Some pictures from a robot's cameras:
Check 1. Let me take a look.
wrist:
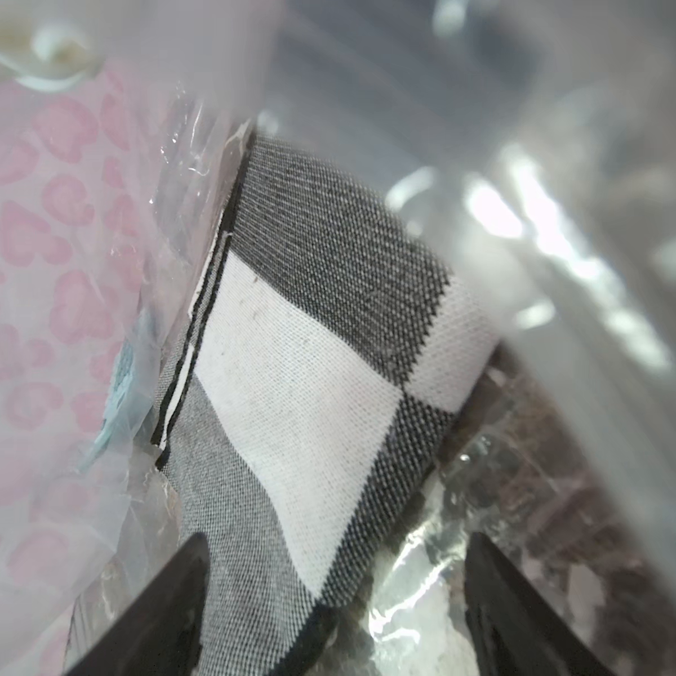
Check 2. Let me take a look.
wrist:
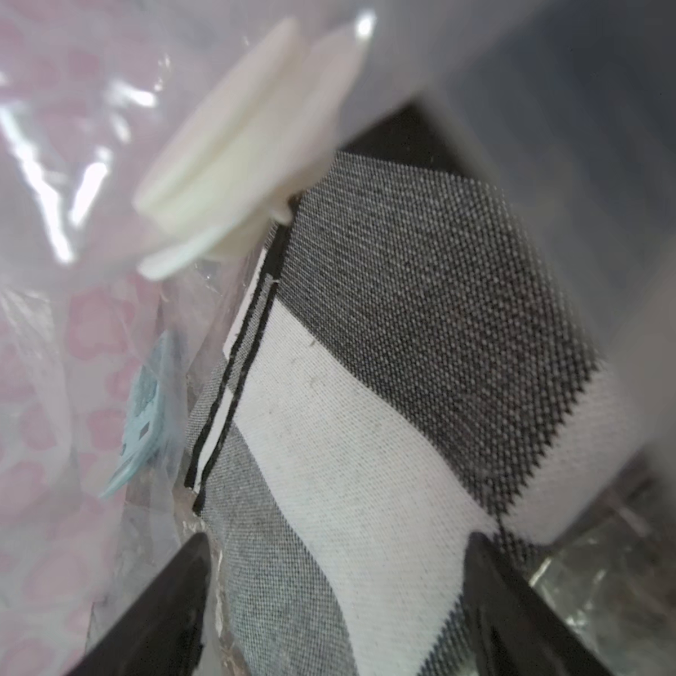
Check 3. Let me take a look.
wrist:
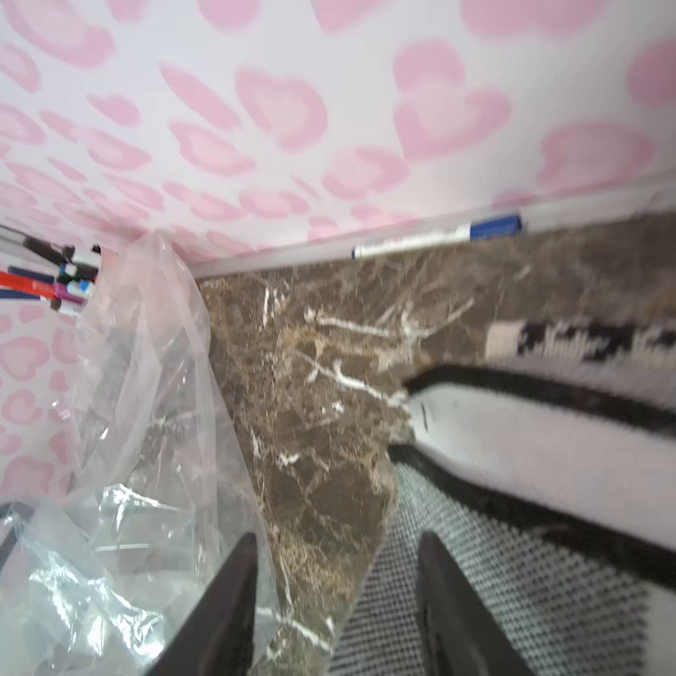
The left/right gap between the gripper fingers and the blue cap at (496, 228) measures 10.9 centimetres to the right.
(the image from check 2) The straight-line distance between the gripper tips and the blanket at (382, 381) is 8.2 centimetres.
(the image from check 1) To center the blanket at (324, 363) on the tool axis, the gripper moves 0.5 centimetres to the left and 0.5 centimetres up.
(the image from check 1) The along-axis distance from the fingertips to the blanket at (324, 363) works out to 8.2 centimetres.
